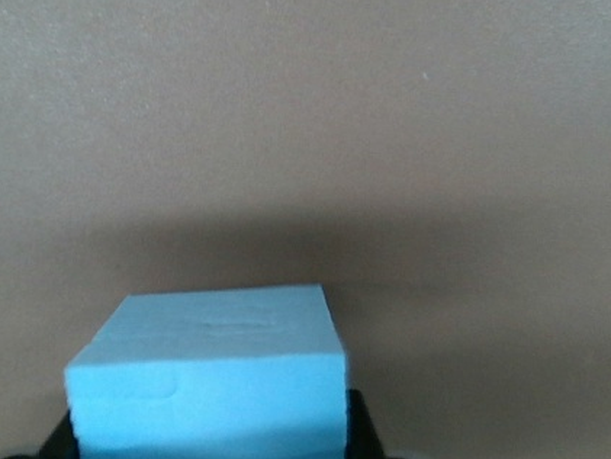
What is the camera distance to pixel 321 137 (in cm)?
17.0

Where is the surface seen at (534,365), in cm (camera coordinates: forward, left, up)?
(19.8, -7.7, -4.5)

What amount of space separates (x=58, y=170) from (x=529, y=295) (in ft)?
0.505

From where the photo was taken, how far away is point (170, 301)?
16.3cm

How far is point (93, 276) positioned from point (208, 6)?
8.7 cm

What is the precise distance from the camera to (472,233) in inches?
7.25

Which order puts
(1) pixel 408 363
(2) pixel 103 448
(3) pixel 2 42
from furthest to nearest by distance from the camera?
(1) pixel 408 363 > (3) pixel 2 42 > (2) pixel 103 448

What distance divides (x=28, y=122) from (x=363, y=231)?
0.105 meters

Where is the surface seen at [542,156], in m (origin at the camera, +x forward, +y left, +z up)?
(0.183, -0.074, 0.023)

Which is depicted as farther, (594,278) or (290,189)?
(594,278)

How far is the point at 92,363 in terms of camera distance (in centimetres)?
11.8

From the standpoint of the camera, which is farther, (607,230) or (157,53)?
(607,230)

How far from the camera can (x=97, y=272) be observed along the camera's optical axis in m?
0.167

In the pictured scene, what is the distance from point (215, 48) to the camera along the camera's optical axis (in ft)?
0.522

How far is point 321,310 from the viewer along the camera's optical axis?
154 mm

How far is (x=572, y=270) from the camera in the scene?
0.633 ft

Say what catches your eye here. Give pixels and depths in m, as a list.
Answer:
- blue block (208, 398): 0.120 m
